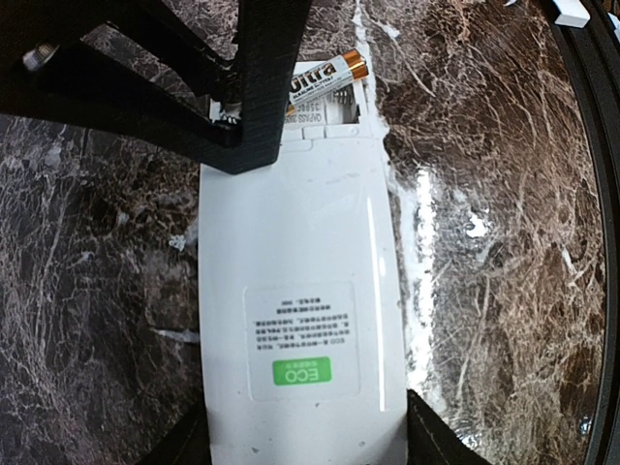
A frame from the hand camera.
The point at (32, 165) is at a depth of 11.4 cm.
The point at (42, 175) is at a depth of 11.3 cm.
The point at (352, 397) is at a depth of 7.8 cm.
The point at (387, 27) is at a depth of 12.5 cm.
